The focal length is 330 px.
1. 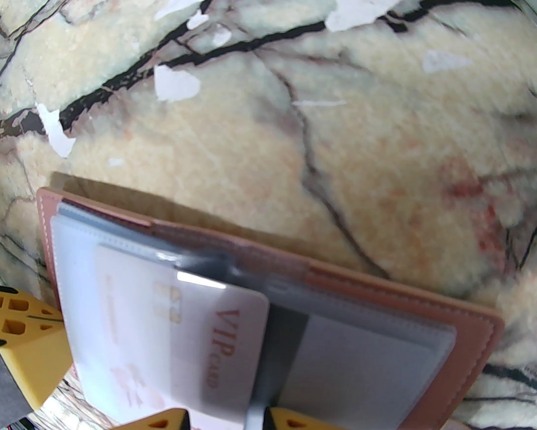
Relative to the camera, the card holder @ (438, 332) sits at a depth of 6.8 centimetres.
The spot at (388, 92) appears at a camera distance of 6.7 centimetres.
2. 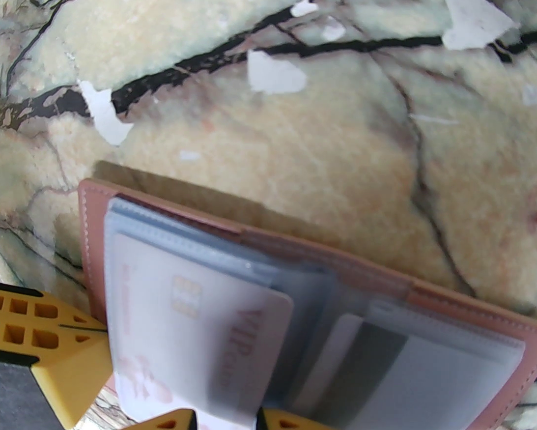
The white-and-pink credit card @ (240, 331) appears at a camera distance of 8.1 centimetres.
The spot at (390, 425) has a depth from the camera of 7.7 centimetres.
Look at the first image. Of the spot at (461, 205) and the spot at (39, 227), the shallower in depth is the spot at (461, 205).
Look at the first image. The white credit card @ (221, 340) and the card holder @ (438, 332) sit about 5.6 centimetres from each other.
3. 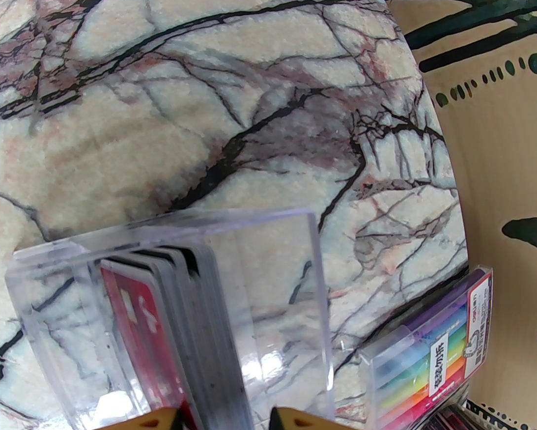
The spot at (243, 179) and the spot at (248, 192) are 0.6 centimetres apart.
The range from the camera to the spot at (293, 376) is 17.0 centimetres.
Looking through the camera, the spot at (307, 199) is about 16.7 centimetres away.
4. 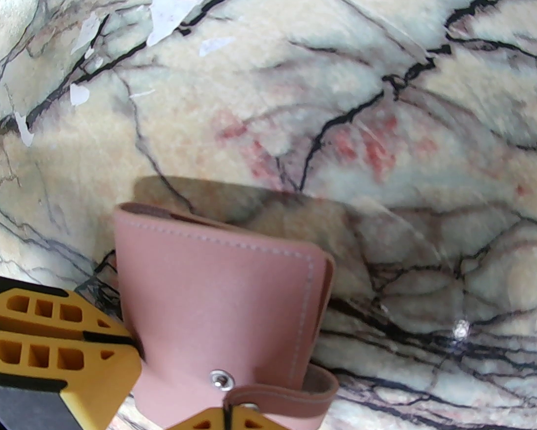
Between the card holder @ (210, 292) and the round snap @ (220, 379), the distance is 3.3 centimetres.
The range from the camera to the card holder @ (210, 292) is 9.3 centimetres.
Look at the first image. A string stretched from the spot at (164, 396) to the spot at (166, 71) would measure 10.5 centimetres.
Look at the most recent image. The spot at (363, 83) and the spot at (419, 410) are 11.0 centimetres apart.
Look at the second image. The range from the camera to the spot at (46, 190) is 11.1 centimetres.
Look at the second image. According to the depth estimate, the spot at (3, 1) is 10.0 centimetres from the camera.
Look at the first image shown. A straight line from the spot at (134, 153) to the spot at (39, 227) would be 6.7 centimetres long.
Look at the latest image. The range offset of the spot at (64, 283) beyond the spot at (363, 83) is 7.0 centimetres.
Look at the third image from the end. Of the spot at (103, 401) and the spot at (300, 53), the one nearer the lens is the spot at (300, 53).
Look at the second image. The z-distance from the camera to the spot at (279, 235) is 8.2 centimetres.
